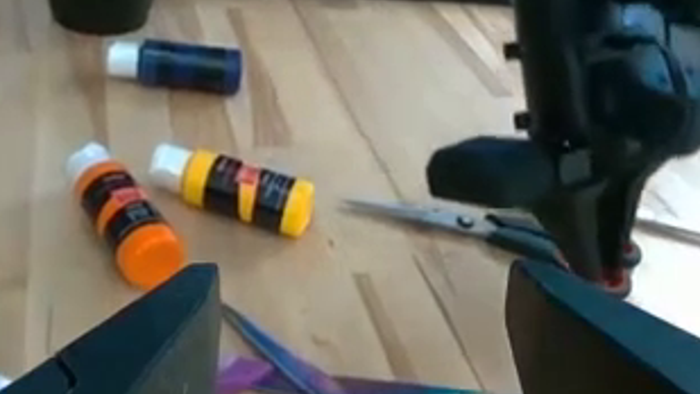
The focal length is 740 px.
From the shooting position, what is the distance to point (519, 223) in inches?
19.50

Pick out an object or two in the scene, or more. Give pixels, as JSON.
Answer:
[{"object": "steel blades", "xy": [440, 218]}]

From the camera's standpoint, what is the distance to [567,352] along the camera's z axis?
0.10 metres

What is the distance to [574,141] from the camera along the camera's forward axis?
0.38 metres

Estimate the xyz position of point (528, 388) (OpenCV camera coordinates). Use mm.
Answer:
(26, 28, 112)

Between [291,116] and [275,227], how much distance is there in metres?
0.14

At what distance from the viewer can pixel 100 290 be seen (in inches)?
14.99

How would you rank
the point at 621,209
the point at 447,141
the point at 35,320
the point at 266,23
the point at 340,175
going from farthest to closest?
the point at 266,23 > the point at 447,141 > the point at 340,175 > the point at 621,209 > the point at 35,320

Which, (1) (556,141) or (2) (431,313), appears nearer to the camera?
(1) (556,141)

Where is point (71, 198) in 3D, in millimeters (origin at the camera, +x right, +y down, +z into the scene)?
(-165, 0, 433)

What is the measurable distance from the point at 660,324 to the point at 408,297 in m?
0.34

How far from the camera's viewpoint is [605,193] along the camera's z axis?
397 millimetres

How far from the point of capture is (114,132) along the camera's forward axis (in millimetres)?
495

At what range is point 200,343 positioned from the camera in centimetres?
9.1

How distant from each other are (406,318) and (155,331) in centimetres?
34.0

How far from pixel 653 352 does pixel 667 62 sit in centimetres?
31.7

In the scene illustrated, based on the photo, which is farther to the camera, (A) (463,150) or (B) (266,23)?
(B) (266,23)

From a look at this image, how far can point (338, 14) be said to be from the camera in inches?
28.90
